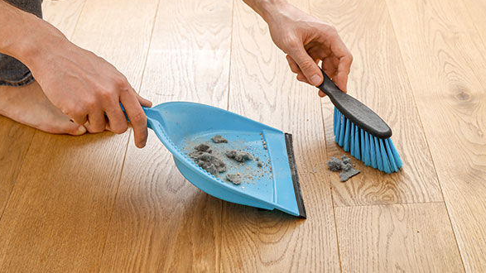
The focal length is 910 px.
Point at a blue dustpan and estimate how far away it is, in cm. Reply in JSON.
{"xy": [239, 138], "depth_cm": 140.7}
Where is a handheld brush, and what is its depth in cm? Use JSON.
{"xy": [361, 131], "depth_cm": 134.3}
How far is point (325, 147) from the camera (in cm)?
142.1
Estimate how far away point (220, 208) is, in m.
1.321
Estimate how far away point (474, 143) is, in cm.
139.8
